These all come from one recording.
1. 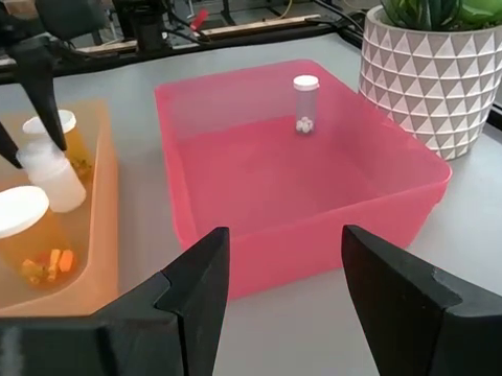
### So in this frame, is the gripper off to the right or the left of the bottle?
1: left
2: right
2: right

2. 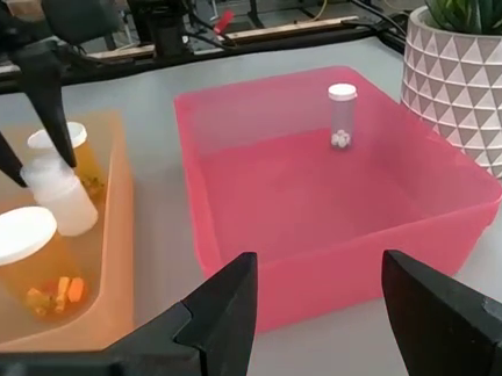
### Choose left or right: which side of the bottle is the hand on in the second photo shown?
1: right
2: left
1: right

